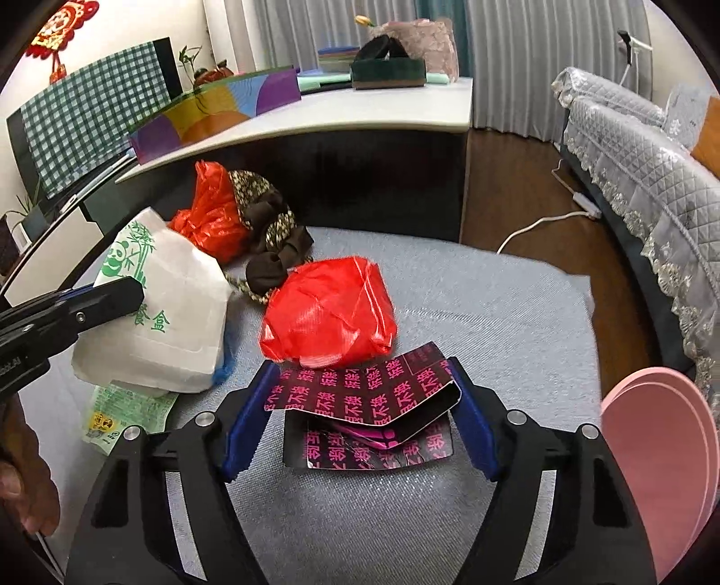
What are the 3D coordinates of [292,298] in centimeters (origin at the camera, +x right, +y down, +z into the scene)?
(-3.9, 0.2, 15.8)

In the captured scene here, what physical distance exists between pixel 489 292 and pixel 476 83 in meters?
1.981

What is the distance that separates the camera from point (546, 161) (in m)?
1.130

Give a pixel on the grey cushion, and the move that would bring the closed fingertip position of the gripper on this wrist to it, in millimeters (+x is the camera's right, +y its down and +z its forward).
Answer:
(495, 323), offset (85, -18, 32)

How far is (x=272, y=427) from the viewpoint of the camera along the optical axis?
0.443 feet

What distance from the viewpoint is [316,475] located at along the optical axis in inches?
4.53

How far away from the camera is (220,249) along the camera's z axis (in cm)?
22.3

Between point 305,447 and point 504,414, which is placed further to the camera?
point 305,447

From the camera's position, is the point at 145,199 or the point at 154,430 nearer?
the point at 154,430

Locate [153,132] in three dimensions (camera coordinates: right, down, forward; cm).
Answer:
(-31.5, -24.8, 27.7)

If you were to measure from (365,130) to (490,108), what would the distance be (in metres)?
1.957

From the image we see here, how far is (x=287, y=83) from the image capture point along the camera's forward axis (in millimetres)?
357

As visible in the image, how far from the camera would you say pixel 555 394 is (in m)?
0.121

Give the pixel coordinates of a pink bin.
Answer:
(657,454)

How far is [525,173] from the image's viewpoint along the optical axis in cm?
102.4

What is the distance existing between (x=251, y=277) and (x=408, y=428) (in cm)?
15.0

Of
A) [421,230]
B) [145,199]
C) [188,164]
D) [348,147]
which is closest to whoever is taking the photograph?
[348,147]

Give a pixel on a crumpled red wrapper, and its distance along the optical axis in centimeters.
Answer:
(328, 315), 15.0 centimeters

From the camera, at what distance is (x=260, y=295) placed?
0.626 ft

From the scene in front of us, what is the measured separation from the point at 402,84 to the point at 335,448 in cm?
51.6
